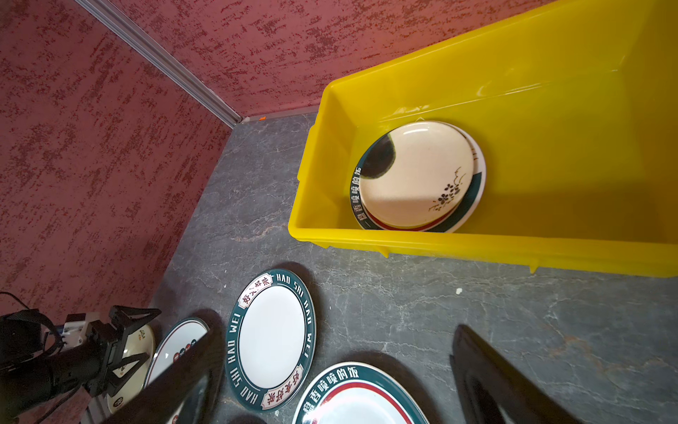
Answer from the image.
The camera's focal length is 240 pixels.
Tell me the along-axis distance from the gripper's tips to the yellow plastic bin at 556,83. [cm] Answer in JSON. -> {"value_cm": 26.6}
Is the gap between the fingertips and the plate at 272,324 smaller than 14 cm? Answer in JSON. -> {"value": false}
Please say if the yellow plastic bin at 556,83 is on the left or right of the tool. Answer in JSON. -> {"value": "right"}
